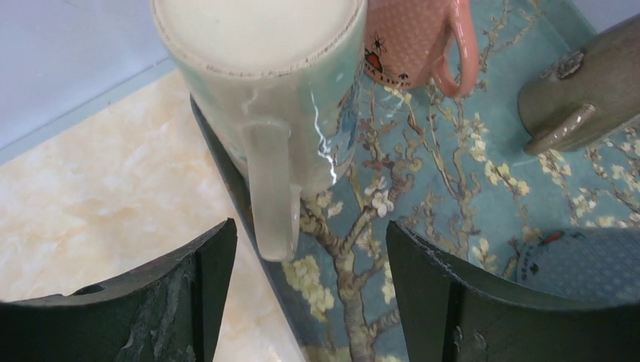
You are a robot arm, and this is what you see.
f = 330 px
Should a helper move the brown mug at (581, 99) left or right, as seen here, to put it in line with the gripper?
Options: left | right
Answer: left
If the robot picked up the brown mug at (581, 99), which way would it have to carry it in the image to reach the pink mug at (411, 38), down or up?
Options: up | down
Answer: up
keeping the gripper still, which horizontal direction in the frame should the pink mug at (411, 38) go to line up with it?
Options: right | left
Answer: left
